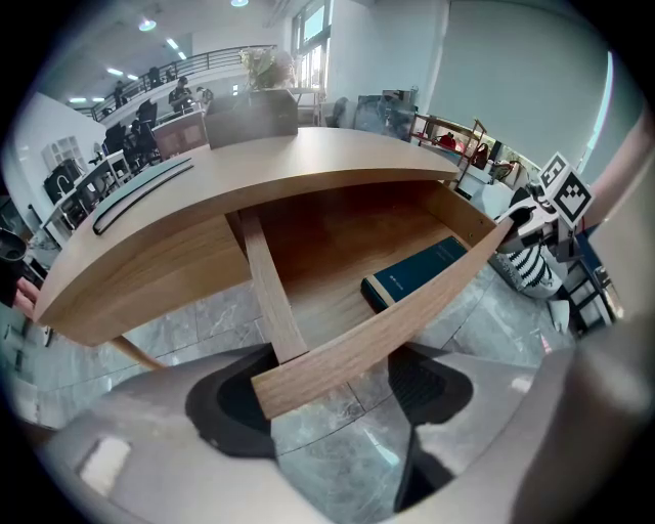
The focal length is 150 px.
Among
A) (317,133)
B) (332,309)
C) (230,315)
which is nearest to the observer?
(332,309)

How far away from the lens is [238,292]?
1.691 feet

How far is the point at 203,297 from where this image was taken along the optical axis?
172 millimetres

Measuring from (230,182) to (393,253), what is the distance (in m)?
0.187

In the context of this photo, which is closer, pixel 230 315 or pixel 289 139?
pixel 289 139

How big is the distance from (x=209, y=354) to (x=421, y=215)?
0.675 meters

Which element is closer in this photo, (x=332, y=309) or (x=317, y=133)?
(x=332, y=309)

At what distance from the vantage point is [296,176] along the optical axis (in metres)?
0.102

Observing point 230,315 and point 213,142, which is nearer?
point 213,142

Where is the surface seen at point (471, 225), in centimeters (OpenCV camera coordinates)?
(23.8, -6.9, 20.4)

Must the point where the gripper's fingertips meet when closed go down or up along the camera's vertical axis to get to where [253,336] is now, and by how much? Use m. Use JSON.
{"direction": "down", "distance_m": 0.166}

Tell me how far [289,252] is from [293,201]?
0.347ft

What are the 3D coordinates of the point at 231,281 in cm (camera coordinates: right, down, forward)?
(-13.2, 2.1, 18.3)

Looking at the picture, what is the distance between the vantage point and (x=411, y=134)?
50.44 inches

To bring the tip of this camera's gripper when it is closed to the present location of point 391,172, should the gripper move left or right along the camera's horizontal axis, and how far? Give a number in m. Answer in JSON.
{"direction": "right", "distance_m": 0.054}

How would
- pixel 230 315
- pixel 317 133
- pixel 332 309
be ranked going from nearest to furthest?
pixel 332 309, pixel 317 133, pixel 230 315

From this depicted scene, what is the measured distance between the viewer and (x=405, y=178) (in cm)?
15.2

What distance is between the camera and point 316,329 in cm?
13.5

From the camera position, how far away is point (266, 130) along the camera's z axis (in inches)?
9.66

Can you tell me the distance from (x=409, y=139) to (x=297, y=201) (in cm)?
203.2

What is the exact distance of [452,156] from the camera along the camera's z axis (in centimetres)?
111.3

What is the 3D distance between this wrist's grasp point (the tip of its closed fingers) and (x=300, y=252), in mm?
104

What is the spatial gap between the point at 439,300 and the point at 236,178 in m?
0.182

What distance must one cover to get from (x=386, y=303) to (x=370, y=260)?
58 millimetres

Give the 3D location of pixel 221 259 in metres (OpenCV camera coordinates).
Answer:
(-0.124, -0.008, 0.152)

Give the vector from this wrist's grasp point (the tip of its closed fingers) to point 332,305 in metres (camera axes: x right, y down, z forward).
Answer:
(-0.007, -0.015, 0.036)

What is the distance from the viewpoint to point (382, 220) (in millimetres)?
229
